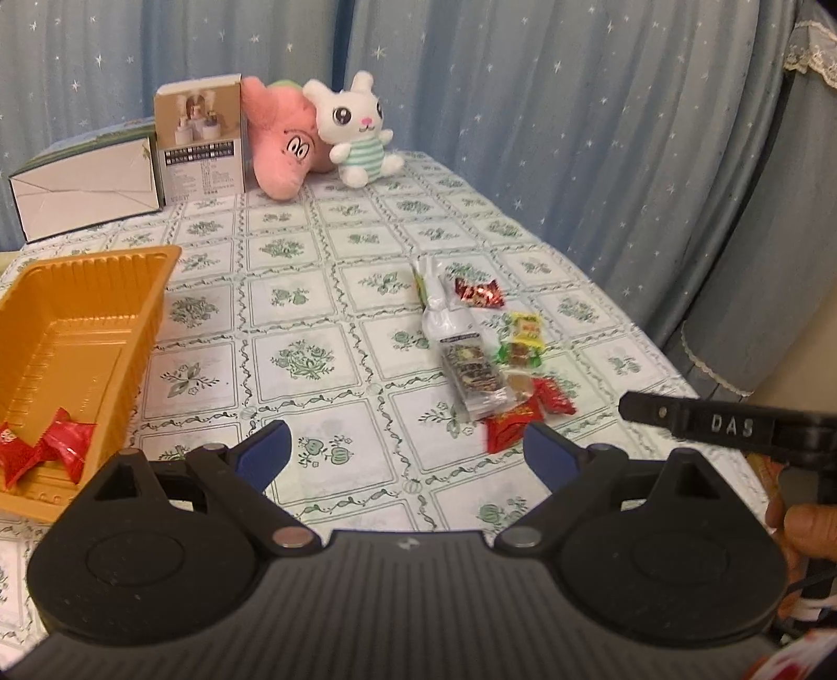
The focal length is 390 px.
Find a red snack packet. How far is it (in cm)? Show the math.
Position in the image: (507, 426)
Endpoints: (487, 437), (541, 412)
Size in the image = √((541 − 487)² + (437 − 412)²) = 60 px
Real size ≈ 4.4 cm
Distance from the camera = focal length × real size ÷ size in the image = 390 × 4.4 ÷ 60 = 28.6 cm
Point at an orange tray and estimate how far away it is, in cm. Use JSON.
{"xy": [79, 319], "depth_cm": 30.7}
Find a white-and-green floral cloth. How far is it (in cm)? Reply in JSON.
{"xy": [292, 313], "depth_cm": 36.0}
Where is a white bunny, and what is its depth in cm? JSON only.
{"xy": [350, 119], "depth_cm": 51.2}
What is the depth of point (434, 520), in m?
0.231
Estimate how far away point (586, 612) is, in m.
0.041
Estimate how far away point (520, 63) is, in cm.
70.0
